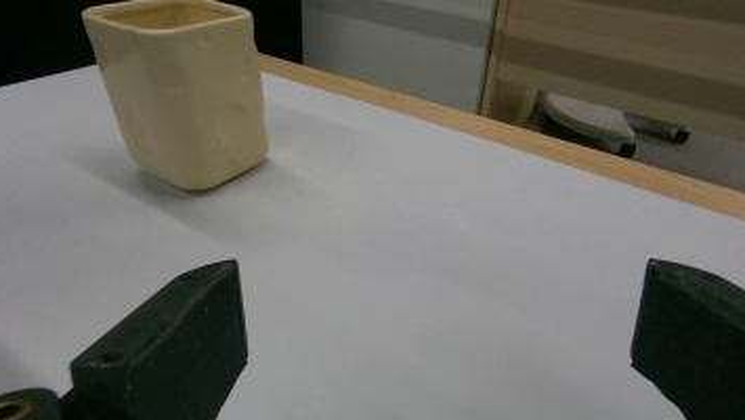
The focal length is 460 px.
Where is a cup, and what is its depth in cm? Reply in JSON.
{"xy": [177, 53], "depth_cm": 26.3}
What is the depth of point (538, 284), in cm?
27.3
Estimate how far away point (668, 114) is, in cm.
126.9
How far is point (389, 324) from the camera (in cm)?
24.2
